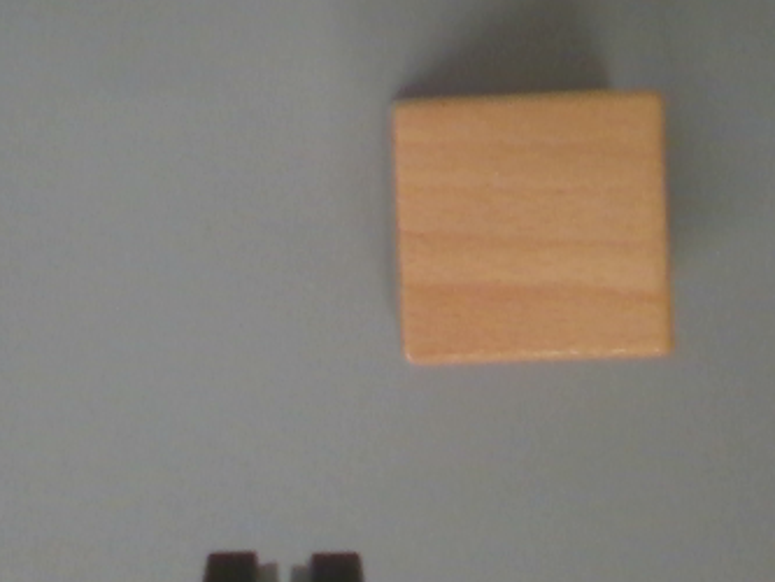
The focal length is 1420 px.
how wide would u say the wooden cube is
Measure in centimetres. Just the number. -> 4.4
How far away does the wooden cube sit from the point where this was shot (centimetres)? Just the number. -> 23.4
